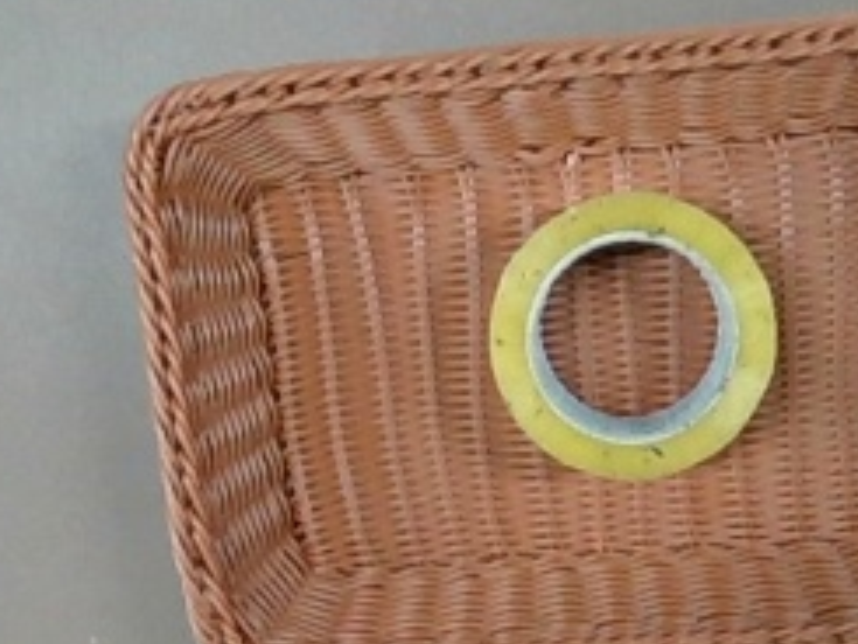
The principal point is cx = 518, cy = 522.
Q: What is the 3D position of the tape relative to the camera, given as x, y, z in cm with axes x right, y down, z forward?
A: (4.1, -3.1, 54.8)
